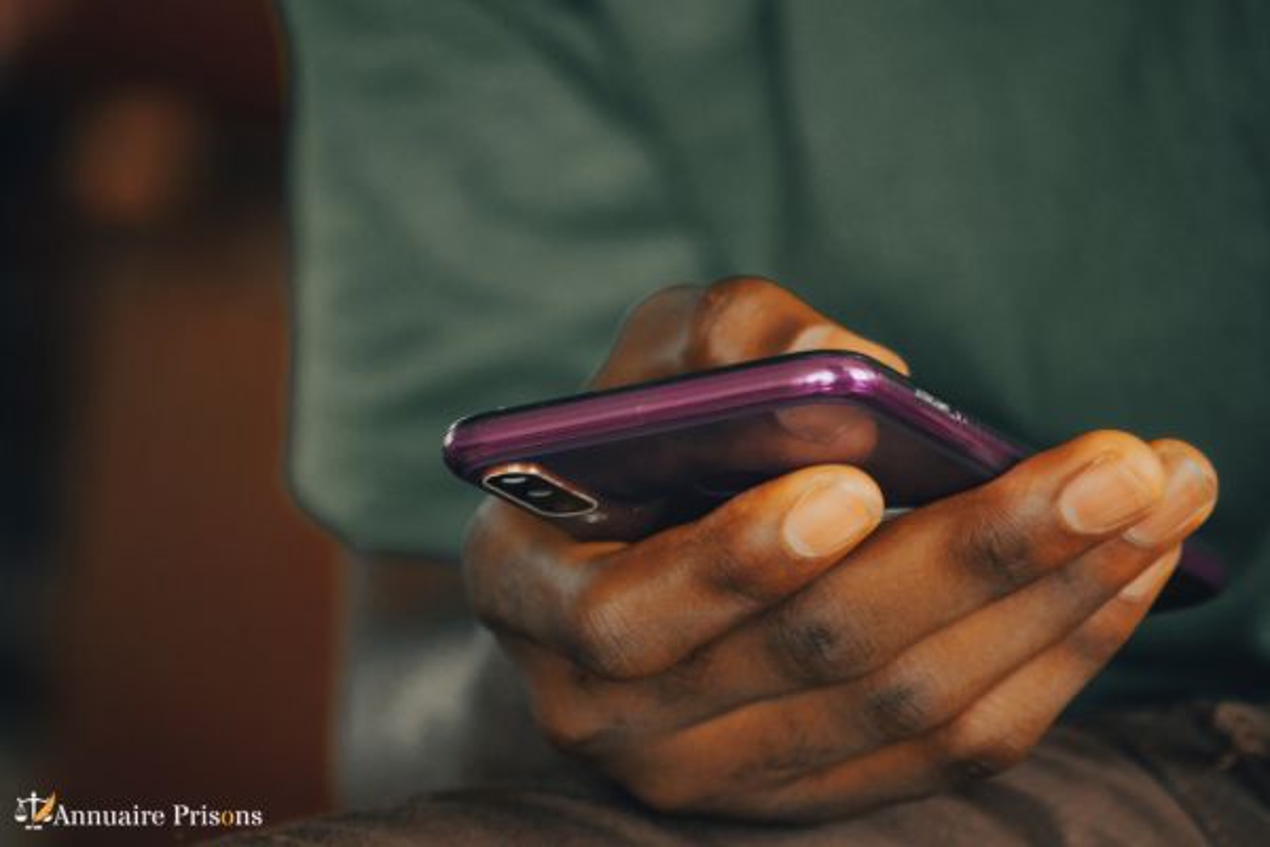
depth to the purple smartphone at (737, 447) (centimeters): 34.9
